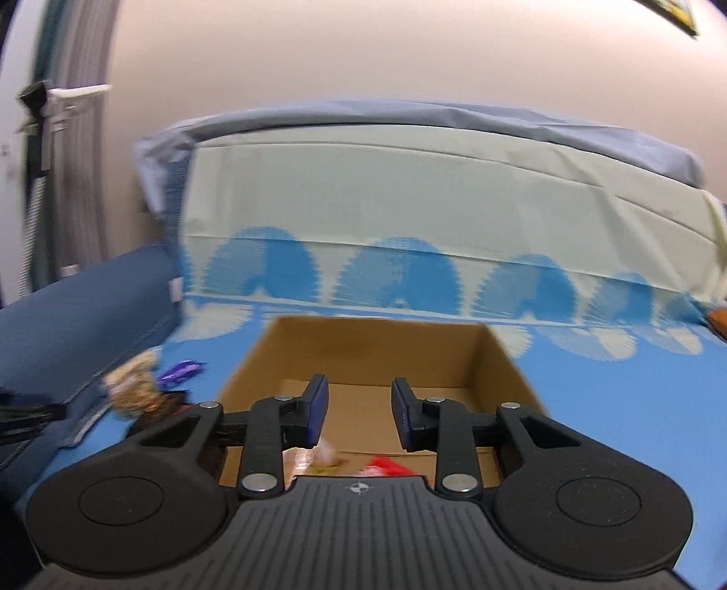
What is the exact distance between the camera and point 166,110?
0.778 meters

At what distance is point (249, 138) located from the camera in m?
0.678

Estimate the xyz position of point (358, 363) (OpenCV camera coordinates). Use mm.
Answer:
(-3, 80, 453)

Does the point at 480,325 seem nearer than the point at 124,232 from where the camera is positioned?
Yes

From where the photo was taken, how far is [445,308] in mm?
714

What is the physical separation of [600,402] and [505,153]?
0.548 meters

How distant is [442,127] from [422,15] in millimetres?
391

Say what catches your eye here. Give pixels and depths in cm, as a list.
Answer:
- biscuit bag (134, 386): 39.7 cm
- purple wrapper (180, 370): 47.4 cm
- red packet (386, 468): 31.7 cm
- box (377, 359): 44.8 cm
- pink packet (314, 459): 32.5 cm

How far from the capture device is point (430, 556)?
0.129 feet

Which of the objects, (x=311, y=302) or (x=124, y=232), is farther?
(x=124, y=232)

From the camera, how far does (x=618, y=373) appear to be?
50.1 centimetres

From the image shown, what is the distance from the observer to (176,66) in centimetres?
72.9

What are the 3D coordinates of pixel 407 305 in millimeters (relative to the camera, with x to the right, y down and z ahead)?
(98, 3, 715)

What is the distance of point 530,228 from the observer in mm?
674

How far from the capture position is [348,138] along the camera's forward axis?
0.670m

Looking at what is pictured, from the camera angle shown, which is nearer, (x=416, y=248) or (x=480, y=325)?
(x=480, y=325)

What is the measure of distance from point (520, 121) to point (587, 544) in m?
0.859

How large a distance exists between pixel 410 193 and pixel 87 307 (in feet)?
2.121
